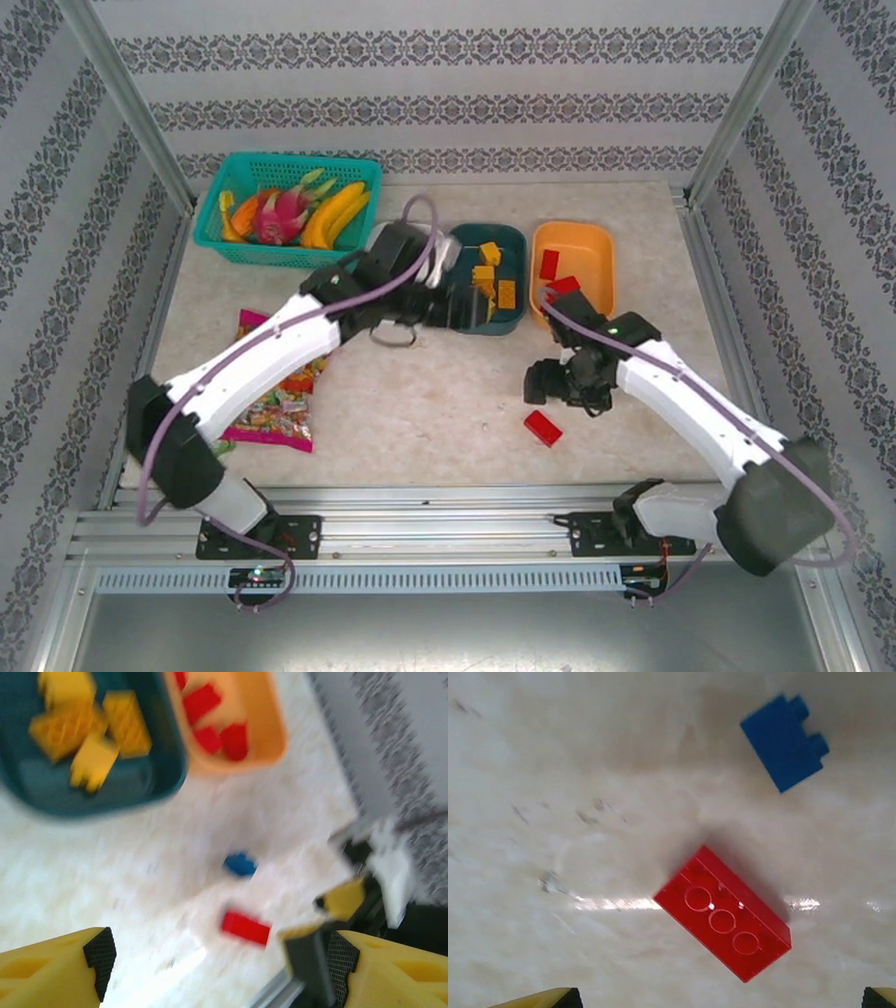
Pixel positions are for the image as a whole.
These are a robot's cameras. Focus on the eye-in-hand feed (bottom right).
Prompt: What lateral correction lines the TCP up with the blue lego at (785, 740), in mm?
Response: right 24 millimetres

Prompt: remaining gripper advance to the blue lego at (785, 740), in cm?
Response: about 7.5 centimetres

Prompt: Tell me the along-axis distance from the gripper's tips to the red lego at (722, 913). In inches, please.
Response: about 3.0 inches

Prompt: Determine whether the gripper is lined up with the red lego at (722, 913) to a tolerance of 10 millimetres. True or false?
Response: false

